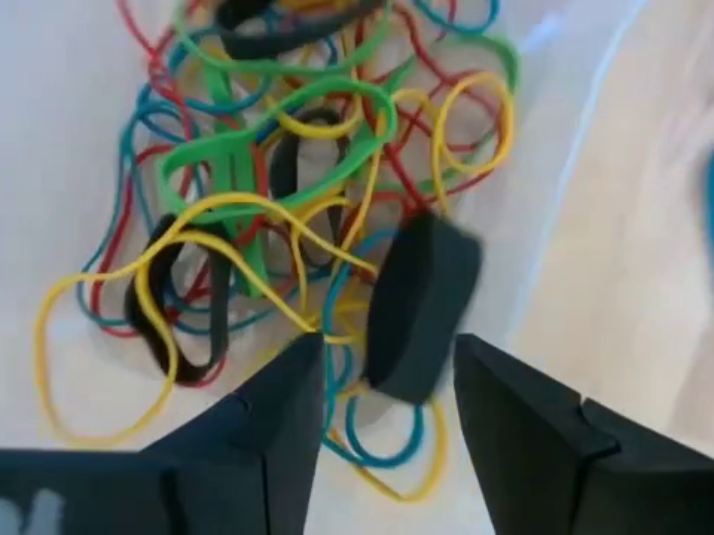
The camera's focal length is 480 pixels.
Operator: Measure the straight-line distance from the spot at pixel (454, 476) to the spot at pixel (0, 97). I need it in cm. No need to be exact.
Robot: 22 cm
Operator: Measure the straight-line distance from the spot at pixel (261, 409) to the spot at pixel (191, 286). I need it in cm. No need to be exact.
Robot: 11 cm
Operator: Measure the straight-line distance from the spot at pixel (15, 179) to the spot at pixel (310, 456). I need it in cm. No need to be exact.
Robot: 15 cm
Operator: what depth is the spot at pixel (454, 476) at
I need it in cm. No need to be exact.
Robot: 19 cm
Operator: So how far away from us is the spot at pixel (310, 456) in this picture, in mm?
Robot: 85 mm
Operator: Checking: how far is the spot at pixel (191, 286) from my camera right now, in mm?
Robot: 171 mm
